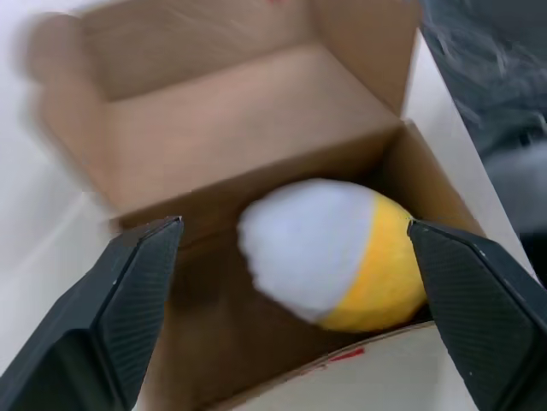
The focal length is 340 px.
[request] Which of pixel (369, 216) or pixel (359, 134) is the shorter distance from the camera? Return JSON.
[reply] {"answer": "pixel (369, 216)"}
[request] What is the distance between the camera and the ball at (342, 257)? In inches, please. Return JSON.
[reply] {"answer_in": 5.6}
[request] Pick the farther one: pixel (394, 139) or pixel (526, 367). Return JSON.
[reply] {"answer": "pixel (394, 139)"}
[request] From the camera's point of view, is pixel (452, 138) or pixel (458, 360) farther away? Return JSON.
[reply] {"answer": "pixel (452, 138)"}
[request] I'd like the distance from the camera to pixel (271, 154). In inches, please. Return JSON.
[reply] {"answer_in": 7.0}
